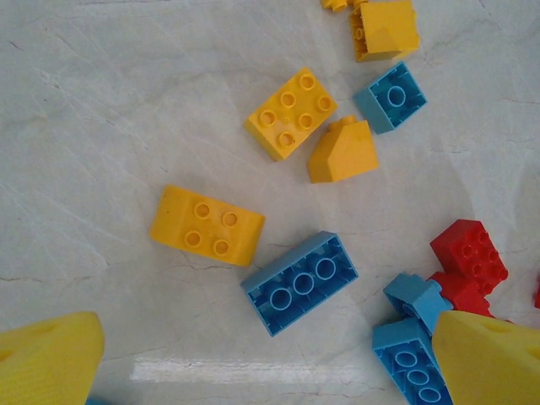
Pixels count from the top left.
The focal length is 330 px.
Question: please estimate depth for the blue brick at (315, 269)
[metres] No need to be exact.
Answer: Roughly 0.20 m

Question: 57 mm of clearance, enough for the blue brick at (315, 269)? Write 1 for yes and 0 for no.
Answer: 1

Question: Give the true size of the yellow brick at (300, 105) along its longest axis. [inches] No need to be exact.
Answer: Roughly 2 in

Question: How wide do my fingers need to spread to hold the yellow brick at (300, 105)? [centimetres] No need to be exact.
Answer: Roughly 3 cm

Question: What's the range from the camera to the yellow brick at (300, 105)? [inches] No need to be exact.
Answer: Roughly 8 in

